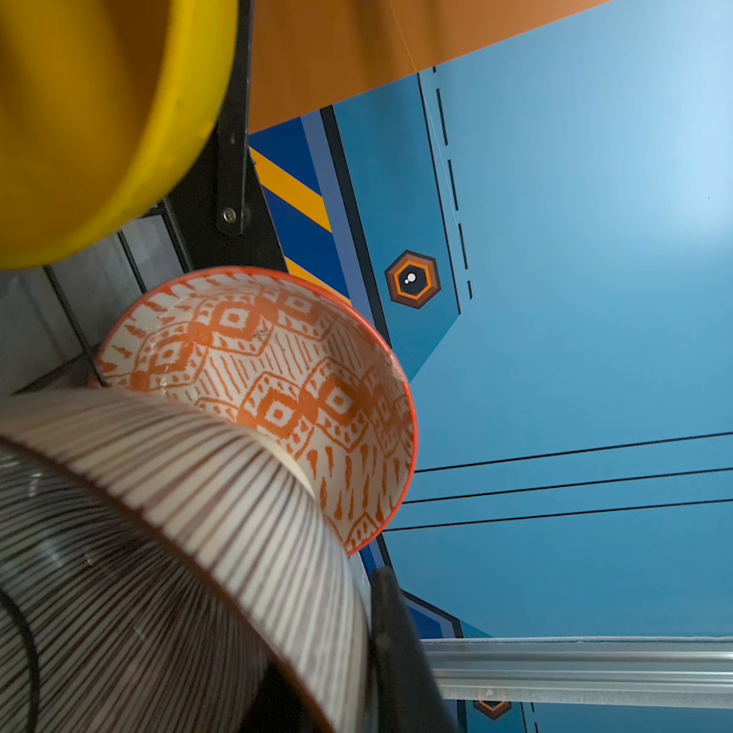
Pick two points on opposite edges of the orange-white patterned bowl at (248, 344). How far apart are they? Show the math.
Real span ≈ 10.4 cm
Edge pixels: (151, 290), (412, 474)
Span in pixels = sqrt((412 - 151)^2 + (474 - 290)^2) = 319 px
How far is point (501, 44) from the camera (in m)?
0.273
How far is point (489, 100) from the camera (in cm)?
28.7
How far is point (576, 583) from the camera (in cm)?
45.5
